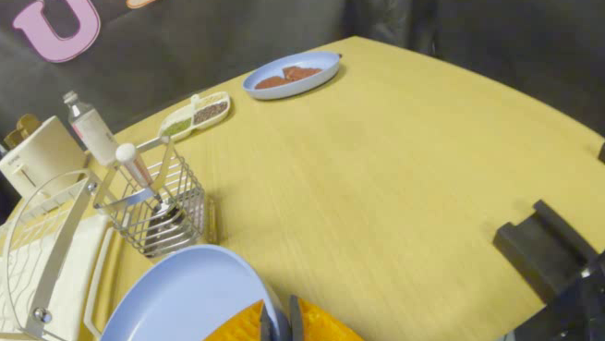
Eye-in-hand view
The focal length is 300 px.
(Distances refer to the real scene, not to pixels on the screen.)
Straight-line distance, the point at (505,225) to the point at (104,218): 45.6 centimetres.
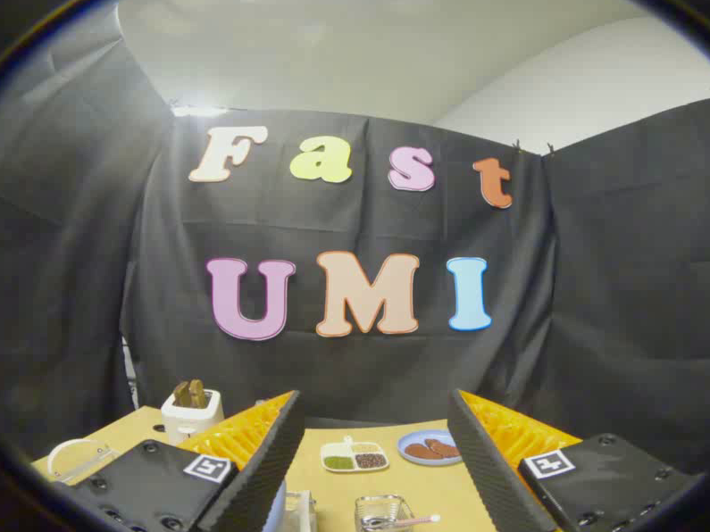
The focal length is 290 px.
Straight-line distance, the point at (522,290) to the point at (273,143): 127.1 centimetres.
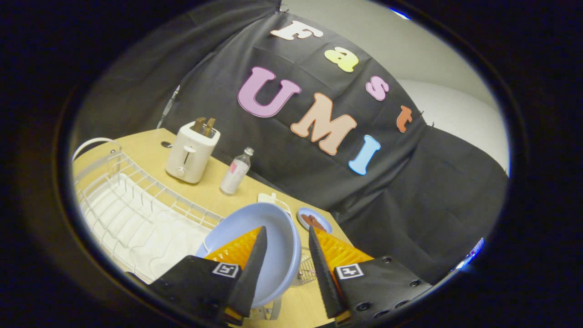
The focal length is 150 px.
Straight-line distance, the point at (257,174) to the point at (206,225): 58.9 centimetres.
